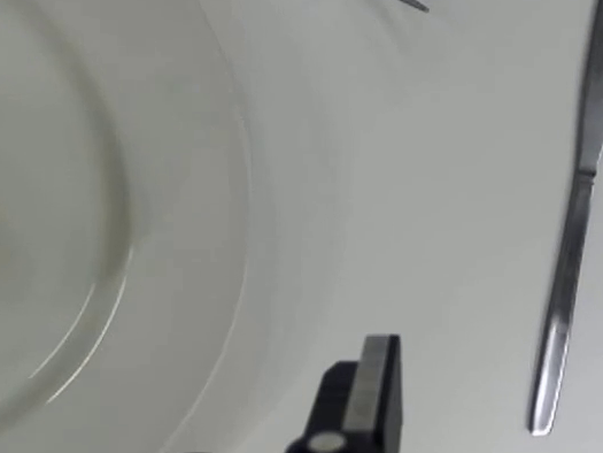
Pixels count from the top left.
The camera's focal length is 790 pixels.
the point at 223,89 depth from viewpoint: 10.4 inches
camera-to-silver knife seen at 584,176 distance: 12.6 inches
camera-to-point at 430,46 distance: 11.8 inches
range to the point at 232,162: 10.6 inches
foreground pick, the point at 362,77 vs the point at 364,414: The point at 364,414
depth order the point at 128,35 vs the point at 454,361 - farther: The point at 454,361
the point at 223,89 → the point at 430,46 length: 3.4 inches
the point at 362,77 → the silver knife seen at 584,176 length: 4.1 inches
